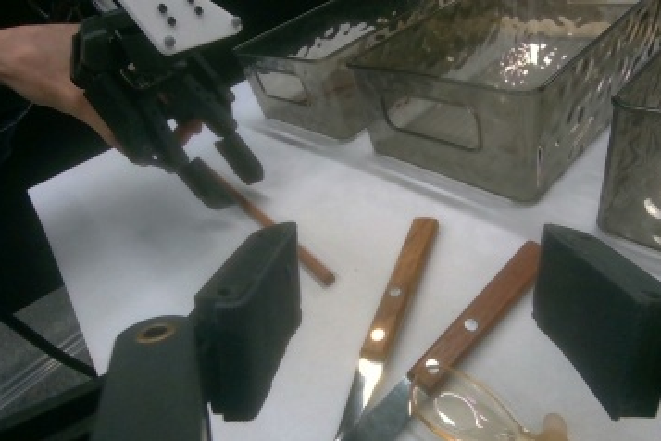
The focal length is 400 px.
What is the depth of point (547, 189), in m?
0.26
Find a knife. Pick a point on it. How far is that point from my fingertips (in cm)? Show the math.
Where the fingertips would meet: at (412, 246), depth ≈ 11.2 cm
Knife: at (382, 421), depth ≈ 16.6 cm
Forward = object depth − fingertip depth = 16.6 − 11.2 = 5.4 cm
Right of the fingertips ≈ -0.8 cm
Down from the fingertips ≈ 7.6 cm
Straight-line distance = √(forward² + right² + down²) = √(5.4² + (-0.8)² + 7.6²) = 9.4 cm
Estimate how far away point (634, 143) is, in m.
0.18
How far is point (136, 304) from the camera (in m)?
0.27
